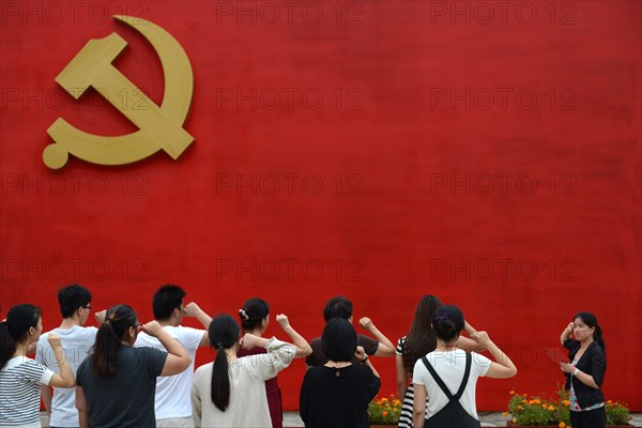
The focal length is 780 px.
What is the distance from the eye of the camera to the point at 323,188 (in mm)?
7160

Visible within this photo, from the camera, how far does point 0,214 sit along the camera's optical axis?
23.4 feet

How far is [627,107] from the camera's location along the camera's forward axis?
23.6 ft

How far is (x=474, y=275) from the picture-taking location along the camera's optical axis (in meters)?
7.11

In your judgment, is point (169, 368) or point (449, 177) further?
point (449, 177)

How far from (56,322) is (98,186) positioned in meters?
1.30

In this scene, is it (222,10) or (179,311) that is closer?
(179,311)

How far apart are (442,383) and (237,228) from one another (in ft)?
12.8

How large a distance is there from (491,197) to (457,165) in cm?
43

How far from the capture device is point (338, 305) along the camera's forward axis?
4090 millimetres

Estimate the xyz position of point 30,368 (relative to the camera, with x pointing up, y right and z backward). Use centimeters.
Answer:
(-70, -132, -354)

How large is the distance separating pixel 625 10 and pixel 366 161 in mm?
2807

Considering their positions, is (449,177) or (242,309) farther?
(449,177)

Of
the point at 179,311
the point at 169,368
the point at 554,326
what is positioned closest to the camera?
the point at 169,368

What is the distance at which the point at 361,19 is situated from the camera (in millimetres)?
7238

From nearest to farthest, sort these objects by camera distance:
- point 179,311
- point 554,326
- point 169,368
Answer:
point 169,368, point 179,311, point 554,326

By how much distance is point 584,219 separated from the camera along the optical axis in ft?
23.5

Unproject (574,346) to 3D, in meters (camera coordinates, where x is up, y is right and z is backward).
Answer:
(-0.91, 1.75, -5.37)

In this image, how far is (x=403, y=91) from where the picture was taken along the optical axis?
7.21 meters

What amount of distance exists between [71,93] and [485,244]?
4.03m

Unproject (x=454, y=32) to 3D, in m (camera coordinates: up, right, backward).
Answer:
(1.69, 1.24, -7.25)

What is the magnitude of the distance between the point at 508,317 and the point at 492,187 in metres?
1.20

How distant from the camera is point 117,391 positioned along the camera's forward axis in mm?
3336
